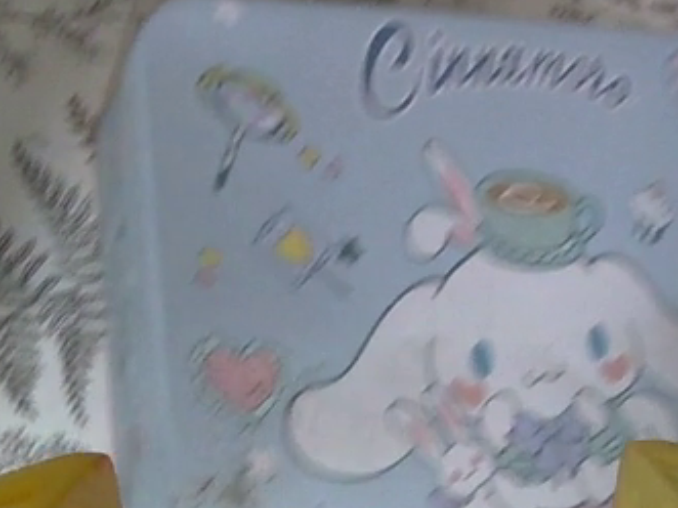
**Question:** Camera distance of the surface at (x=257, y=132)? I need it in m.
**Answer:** From where the picture was taken, the surface at (x=257, y=132) is about 0.16 m away.

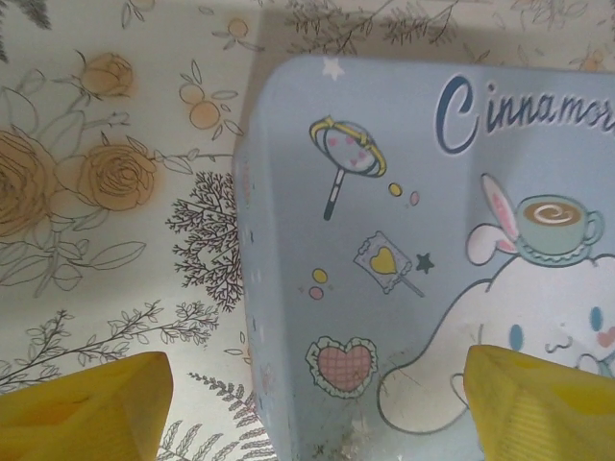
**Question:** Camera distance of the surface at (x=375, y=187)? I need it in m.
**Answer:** From where the picture was taken, the surface at (x=375, y=187) is about 0.10 m away.

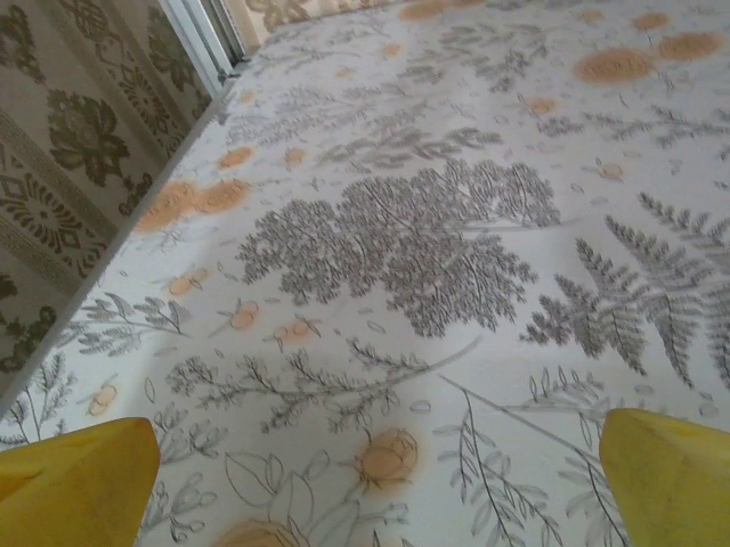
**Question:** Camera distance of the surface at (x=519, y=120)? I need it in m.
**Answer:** From where the picture was taken, the surface at (x=519, y=120) is about 0.24 m away.

